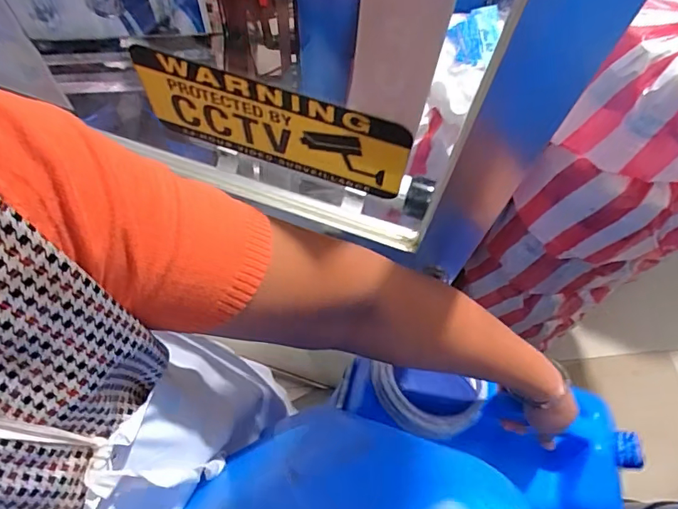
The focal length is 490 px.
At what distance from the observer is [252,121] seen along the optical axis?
40.0cm

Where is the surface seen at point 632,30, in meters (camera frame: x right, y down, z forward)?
(0.360, -0.274, 0.599)

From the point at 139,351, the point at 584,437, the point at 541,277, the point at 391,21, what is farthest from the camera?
the point at 541,277

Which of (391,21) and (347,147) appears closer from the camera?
(391,21)

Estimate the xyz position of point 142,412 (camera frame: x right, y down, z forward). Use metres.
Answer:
(-0.104, 0.083, 0.258)

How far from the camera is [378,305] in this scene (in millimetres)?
330

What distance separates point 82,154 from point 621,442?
1.939 feet

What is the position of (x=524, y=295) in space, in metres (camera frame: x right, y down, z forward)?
(0.393, 0.087, 1.039)

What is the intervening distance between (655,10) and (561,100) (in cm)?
44.5

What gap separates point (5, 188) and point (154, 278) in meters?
0.07

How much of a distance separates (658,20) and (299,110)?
53.5cm

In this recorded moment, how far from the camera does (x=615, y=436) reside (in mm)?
546

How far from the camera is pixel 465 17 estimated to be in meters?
0.78

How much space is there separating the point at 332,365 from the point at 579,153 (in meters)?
0.57

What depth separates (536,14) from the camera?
239 millimetres

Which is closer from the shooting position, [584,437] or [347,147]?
[347,147]

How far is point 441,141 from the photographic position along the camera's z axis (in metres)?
0.78

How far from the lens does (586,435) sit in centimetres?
52.7

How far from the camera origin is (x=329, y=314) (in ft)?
1.05

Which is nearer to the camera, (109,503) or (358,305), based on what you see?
(109,503)

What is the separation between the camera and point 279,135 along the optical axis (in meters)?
0.40

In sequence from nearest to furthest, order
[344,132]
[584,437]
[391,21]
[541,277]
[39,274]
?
[39,274], [391,21], [344,132], [584,437], [541,277]

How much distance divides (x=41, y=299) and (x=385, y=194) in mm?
291
